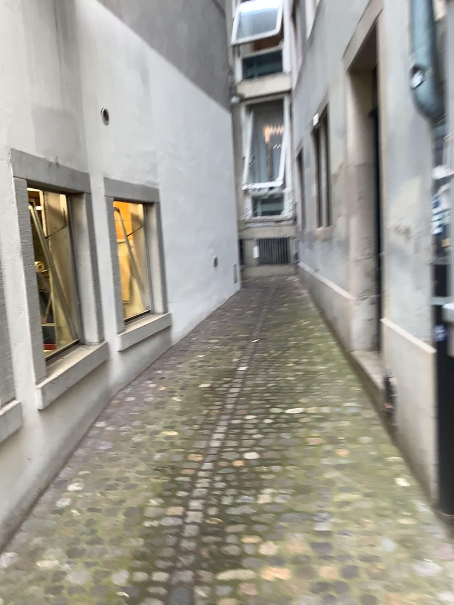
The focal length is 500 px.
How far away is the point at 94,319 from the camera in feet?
13.1

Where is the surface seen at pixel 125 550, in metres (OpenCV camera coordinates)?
(-0.47, 1.19, 2.35)

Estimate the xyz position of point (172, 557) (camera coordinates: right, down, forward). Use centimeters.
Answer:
(-24, 119, 229)

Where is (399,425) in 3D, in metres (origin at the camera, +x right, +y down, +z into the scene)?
(1.01, 0.75, 2.92)

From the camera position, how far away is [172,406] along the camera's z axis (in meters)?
3.87

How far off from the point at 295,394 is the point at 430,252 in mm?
1891

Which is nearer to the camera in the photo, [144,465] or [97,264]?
[144,465]

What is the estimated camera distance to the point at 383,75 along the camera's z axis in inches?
116

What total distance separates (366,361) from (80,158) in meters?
2.59

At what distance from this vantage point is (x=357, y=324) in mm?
4055

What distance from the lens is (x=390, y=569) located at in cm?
212

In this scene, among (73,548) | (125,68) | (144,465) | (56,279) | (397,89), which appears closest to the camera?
(73,548)

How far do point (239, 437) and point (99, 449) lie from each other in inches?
36.0

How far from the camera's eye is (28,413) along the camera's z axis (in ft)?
8.82

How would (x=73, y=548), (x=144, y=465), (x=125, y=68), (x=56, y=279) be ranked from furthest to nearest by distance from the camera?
(x=125, y=68), (x=56, y=279), (x=144, y=465), (x=73, y=548)

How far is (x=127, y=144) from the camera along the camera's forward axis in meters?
4.63

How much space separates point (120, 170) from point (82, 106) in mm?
731

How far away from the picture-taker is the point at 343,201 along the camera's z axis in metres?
4.45

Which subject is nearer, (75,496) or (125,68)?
(75,496)

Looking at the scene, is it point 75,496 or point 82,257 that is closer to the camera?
point 75,496

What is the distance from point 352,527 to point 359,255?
2.25 meters

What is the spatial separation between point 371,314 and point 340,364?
39.4 inches

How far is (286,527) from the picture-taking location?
2.42 m
